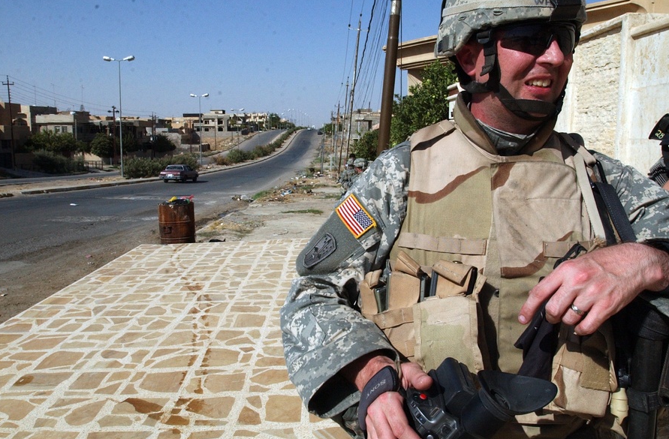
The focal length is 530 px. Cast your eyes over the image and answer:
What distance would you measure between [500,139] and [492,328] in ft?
1.59

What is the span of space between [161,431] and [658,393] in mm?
2933

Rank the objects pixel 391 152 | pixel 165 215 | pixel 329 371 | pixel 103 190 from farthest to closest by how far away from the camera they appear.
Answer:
pixel 103 190
pixel 165 215
pixel 391 152
pixel 329 371

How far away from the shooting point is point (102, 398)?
3.70 metres

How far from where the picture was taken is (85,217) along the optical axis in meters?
13.9

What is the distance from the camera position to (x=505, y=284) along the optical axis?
128cm

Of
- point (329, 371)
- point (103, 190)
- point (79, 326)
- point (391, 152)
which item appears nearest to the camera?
point (329, 371)

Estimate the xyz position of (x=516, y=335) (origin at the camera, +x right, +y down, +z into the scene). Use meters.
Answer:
(0.44, 0.28, 1.28)

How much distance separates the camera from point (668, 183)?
7.69 ft

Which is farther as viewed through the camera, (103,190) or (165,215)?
(103,190)

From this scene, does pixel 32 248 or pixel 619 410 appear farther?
pixel 32 248

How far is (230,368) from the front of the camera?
4187 mm

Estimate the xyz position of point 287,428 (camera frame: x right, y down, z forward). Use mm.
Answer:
(-298, 1319, 3341)

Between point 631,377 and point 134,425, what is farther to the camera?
point 134,425

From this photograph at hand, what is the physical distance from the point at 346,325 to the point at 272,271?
5991 mm

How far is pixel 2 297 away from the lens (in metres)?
6.47

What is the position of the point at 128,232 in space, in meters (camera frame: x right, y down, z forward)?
(-4.51, 0.28, 11.60)

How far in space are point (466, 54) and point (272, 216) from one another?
40.1 ft

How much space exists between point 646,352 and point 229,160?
5428 cm

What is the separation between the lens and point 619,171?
4.52ft

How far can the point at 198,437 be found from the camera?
3236 millimetres

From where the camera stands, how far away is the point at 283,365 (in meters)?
4.29

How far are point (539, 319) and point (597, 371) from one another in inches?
8.4
